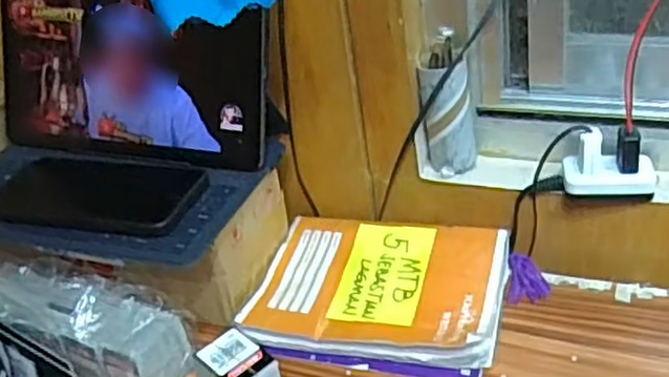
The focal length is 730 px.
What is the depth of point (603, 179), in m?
0.58
